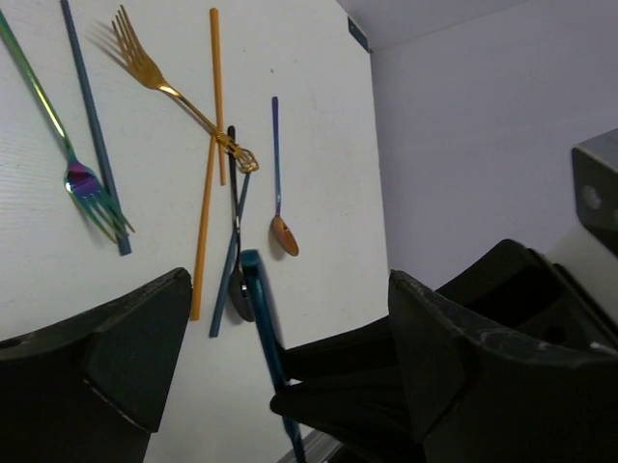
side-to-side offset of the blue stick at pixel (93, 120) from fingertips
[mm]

Best guess: 149mm to the left.

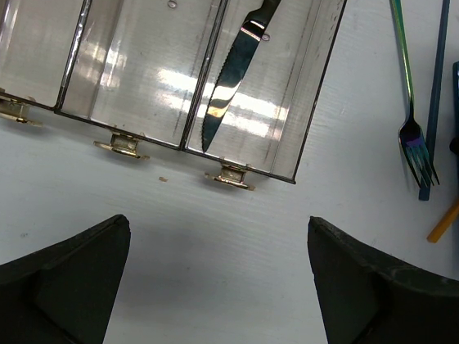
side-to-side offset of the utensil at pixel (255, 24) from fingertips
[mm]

Best guess: 26mm to the right.

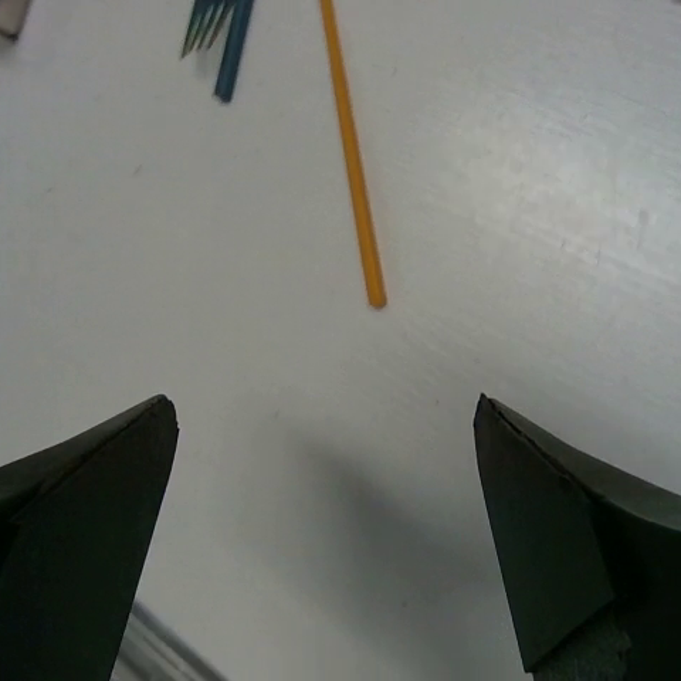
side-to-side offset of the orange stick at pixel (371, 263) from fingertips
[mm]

Best guess: 15mm to the right.

